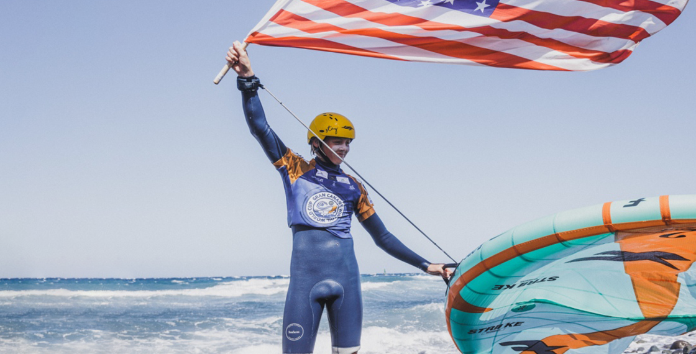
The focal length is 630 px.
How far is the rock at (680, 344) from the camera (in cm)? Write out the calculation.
Endpoints: (669, 349), (691, 344)
True size ≈ 26.2 cm
Apparent size = sqrt((691 - 669)^2 + (349 - 344)^2) = 23 px
Depth = focal length * true size / apparent size = 630 * 26.2 / 23 = 717.7 cm
